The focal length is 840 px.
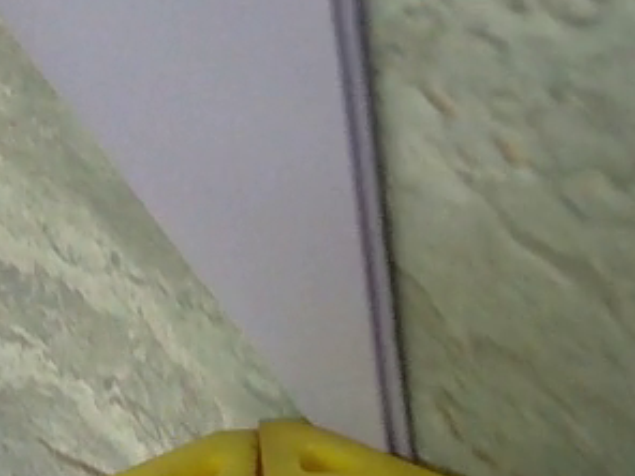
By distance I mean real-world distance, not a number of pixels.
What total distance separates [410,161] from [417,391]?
0.92 inches

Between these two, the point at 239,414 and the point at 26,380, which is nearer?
the point at 239,414

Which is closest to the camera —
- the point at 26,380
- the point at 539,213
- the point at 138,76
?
the point at 539,213

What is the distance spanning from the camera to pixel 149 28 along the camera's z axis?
0.287ft

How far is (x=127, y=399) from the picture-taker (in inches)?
4.60

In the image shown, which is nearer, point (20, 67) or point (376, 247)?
point (376, 247)

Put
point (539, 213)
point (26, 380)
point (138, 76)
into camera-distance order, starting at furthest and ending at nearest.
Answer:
point (26, 380)
point (138, 76)
point (539, 213)

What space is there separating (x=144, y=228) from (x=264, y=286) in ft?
0.064

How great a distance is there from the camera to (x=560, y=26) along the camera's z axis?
0.062 m

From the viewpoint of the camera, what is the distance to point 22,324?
12.8 cm

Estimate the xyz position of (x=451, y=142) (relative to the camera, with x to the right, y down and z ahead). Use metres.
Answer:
(0.011, -0.008, 0.071)

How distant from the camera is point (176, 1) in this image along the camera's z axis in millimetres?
83

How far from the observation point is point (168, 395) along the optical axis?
0.361 ft

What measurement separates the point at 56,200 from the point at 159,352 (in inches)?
0.97

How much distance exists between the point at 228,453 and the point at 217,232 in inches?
0.91

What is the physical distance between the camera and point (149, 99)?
0.092 metres

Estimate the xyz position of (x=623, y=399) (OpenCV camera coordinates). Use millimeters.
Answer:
(24, 13, 70)

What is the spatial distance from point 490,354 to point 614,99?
2.6cm

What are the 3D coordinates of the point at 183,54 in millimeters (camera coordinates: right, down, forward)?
(-14, -19, 86)

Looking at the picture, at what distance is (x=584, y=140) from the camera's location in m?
0.064

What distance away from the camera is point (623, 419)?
7.1cm

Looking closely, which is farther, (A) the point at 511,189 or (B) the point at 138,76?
(B) the point at 138,76

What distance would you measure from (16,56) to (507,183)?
6.8 centimetres
